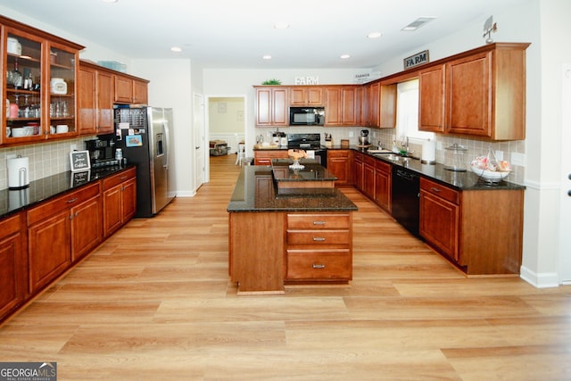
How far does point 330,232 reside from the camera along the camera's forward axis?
3.55 metres

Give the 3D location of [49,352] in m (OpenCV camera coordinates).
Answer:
(-1.50, 1.03, 2.67)

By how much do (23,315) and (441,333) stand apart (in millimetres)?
3064

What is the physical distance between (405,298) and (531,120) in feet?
6.50

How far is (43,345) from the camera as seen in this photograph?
2.74m

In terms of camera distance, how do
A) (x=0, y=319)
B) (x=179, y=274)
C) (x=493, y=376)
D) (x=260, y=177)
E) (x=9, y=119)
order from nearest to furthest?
(x=493, y=376) < (x=0, y=319) < (x=9, y=119) < (x=179, y=274) < (x=260, y=177)

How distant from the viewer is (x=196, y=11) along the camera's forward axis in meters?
4.45

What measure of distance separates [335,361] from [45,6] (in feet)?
14.0

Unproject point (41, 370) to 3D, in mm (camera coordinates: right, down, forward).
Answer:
(-1439, 1063, 2480)

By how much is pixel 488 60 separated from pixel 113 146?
502cm

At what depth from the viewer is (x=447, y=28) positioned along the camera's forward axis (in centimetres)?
525

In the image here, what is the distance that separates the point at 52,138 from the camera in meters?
4.08

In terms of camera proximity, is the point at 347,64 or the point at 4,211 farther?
the point at 347,64

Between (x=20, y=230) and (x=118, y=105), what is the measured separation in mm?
3663

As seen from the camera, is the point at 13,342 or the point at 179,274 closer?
the point at 13,342

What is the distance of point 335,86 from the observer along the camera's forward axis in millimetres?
9000

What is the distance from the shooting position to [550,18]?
3.66m

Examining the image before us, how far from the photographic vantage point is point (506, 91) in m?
3.91

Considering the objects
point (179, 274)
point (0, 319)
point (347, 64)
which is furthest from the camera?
point (347, 64)

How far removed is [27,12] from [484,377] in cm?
522

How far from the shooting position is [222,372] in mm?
2457

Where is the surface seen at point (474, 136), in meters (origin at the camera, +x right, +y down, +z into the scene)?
(1.95, -0.56, 4.34)

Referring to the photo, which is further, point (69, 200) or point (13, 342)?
point (69, 200)
